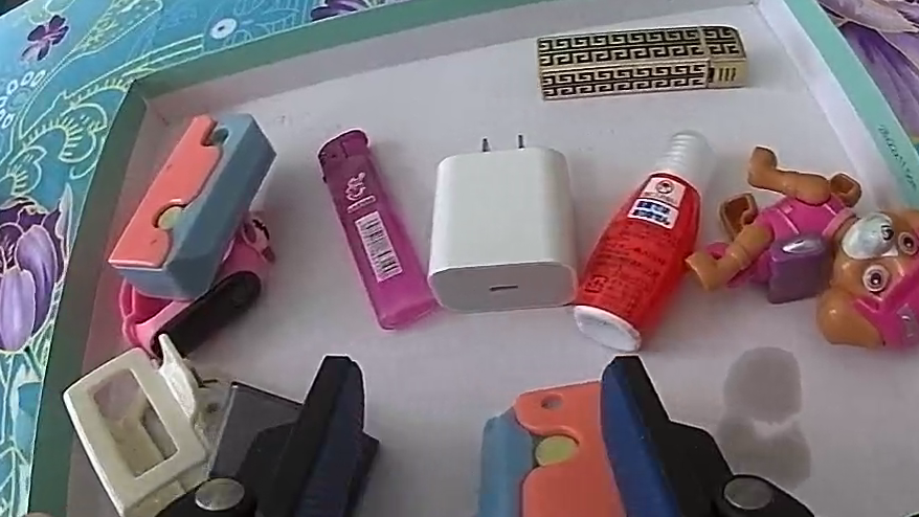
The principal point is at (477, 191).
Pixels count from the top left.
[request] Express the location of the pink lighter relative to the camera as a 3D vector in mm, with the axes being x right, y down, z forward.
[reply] (-25, 22, 198)
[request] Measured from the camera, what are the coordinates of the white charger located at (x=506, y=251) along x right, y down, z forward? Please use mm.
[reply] (8, 12, 178)
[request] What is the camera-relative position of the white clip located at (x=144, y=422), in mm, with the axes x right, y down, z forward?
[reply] (-101, 65, 169)
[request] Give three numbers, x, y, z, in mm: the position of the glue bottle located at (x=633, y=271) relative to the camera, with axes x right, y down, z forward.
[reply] (44, 17, 174)
